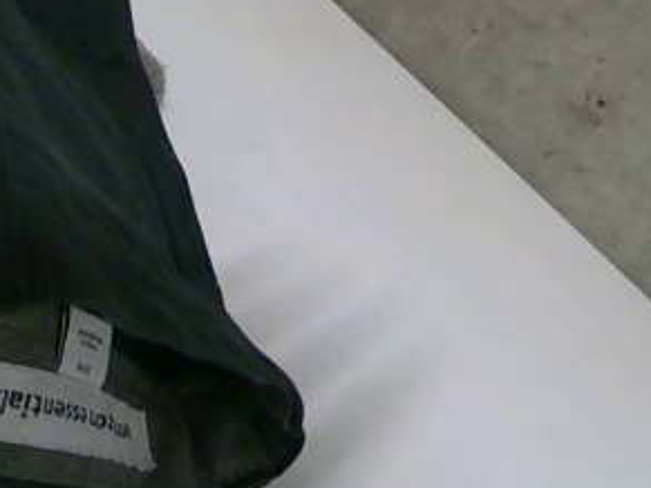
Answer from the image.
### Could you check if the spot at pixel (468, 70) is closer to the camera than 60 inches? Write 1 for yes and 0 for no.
1

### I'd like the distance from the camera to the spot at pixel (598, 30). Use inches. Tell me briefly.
About 23.9 inches.

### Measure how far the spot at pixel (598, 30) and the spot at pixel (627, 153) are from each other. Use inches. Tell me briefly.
3.5 inches

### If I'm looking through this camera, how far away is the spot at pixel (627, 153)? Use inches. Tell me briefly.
24.4 inches, roughly.

